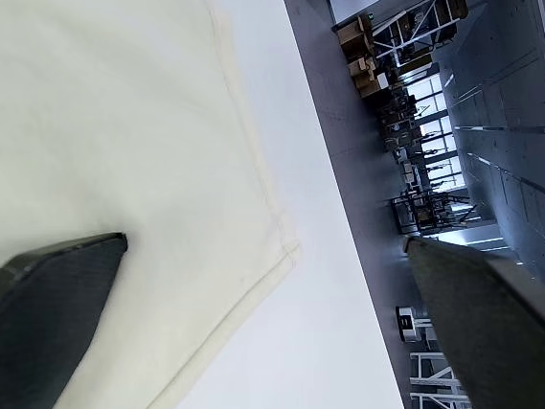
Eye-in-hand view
Q: How much deeper does pixel (257,153) sit in the image than pixel (134,219)?
A: ~94 mm
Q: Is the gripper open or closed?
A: It's open.
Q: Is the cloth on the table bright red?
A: No, it's cream.
Q: Does pixel (183,200) lie beyond 80 mm of the camera? (yes/no)
A: Yes
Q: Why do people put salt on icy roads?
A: Salt lowers water's freezing point, which helps melt the ice.
Q: Need to know the nearer one: the hem at (264,184) or pixel (162,120).
A: Pixel (162,120)
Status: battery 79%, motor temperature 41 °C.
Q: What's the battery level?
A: The battery is at 79%.
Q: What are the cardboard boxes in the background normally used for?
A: They're normally used for storing or shipping things.
